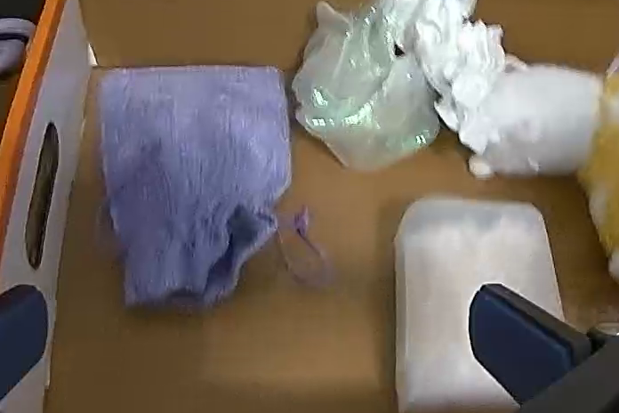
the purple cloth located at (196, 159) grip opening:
8cm.
